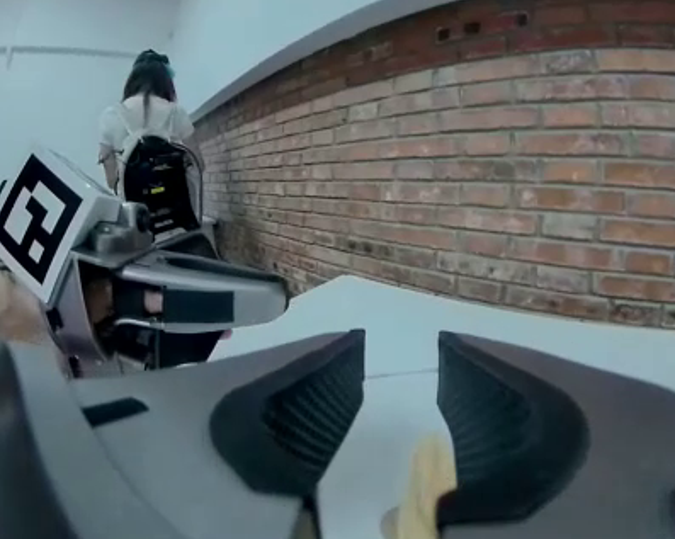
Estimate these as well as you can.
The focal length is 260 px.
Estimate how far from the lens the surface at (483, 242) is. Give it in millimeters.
539 mm.
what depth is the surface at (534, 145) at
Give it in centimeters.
38.6 cm.
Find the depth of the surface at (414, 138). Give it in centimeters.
58.3 cm.
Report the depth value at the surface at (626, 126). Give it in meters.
0.241 m.
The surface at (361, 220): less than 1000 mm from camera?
Yes.
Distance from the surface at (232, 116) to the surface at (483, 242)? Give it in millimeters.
1457 mm.
